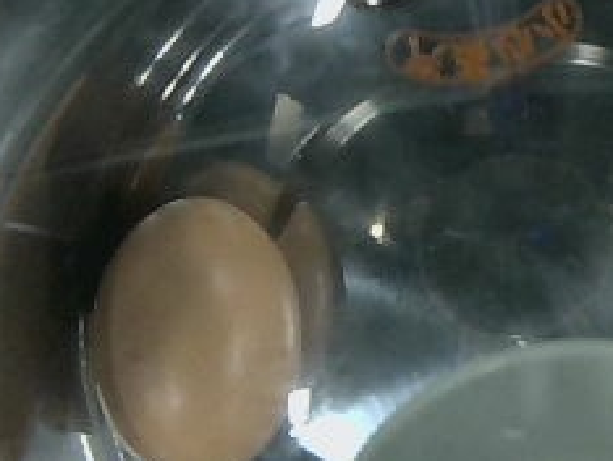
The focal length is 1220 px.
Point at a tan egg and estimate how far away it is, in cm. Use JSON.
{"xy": [197, 305], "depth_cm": 24.2}
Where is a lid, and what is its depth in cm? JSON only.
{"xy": [540, 14], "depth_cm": 25.2}
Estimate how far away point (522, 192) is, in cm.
27.2
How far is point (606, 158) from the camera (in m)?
0.271
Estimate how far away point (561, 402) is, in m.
0.155
